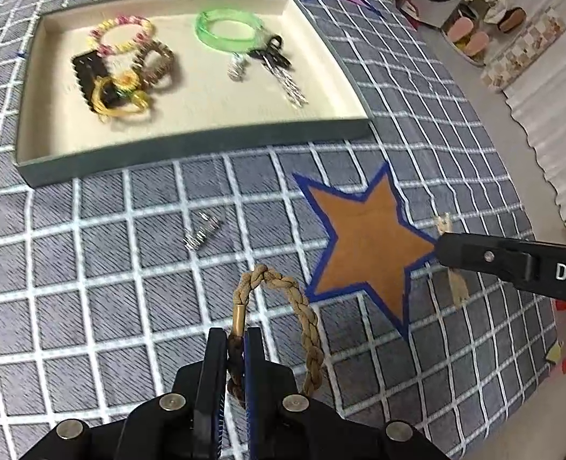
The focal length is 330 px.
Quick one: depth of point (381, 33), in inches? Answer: Around 17.0in.
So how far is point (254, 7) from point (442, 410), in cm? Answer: About 47.0cm, straight-line.
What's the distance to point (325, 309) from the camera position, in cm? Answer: 23.6cm or so.
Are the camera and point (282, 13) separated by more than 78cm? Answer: no
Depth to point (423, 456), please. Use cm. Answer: It's roughly 5.4cm from the lens.
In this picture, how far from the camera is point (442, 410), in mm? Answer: The depth is 239mm.
